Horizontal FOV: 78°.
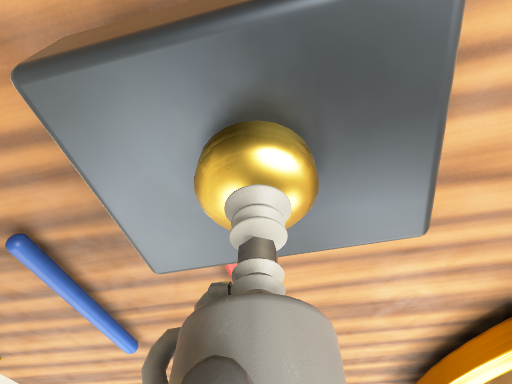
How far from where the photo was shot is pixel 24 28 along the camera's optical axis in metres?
0.158

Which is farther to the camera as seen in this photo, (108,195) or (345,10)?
(108,195)

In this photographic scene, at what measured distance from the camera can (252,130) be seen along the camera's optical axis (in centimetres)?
11.0

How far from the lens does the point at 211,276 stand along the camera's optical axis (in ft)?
0.958

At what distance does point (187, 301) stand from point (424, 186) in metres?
0.258

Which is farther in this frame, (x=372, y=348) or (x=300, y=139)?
(x=372, y=348)

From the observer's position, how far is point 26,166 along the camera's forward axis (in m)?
0.213

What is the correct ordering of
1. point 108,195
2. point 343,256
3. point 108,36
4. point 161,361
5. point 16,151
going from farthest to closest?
point 343,256, point 16,151, point 108,195, point 108,36, point 161,361

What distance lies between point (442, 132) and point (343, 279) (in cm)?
20.3

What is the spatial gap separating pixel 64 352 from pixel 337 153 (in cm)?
44.1

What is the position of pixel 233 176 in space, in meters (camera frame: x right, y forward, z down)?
(-0.008, 0.110, -0.005)

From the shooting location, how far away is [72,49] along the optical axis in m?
0.105

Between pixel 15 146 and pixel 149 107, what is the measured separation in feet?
0.481

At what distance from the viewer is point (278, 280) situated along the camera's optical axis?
8.9 centimetres

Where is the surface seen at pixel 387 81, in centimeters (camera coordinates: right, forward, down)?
(4.4, 10.6, -3.7)

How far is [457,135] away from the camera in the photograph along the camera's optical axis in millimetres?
196

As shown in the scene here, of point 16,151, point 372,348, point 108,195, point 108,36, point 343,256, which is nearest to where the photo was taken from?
point 108,36

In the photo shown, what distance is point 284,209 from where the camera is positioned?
0.115 metres

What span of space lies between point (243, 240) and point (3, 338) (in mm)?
427

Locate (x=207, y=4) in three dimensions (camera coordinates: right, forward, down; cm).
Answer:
(-1.6, 10.8, -6.3)

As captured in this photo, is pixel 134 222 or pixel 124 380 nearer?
pixel 134 222

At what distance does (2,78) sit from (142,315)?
0.833 ft

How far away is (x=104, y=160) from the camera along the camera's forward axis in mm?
127
